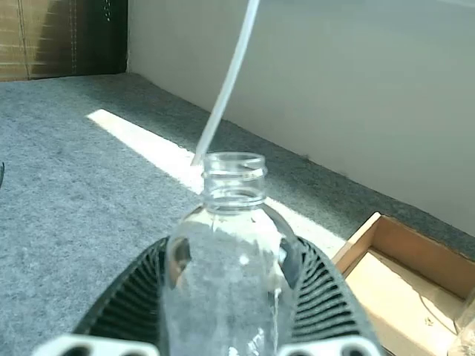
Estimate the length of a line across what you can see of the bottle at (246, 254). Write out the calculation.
Actual size ~ 4.3 cm
Edges: (166, 254), (300, 254)
Size in pixels = 300 - 166 = 134 px
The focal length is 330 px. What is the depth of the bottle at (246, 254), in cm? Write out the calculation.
Distance from the camera = focal length * actual size / size in pixels = 330 * 4.3 / 134 = 10.6 cm
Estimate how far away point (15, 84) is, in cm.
57.4
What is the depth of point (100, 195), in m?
0.354
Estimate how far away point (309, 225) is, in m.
0.375
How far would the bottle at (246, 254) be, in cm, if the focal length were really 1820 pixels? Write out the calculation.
Distance from the camera = focal length * actual size / size in pixels = 1820 * 4.3 / 134 = 58.4 cm
